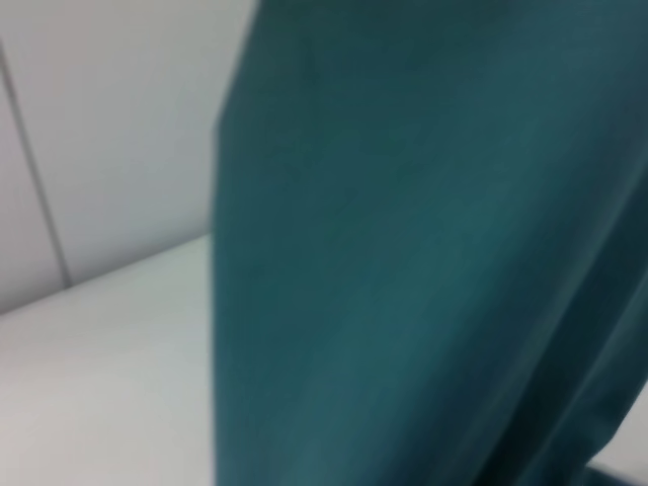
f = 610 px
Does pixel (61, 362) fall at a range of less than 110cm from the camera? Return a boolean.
true
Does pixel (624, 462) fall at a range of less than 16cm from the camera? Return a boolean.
false
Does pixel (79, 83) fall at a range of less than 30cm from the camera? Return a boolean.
false
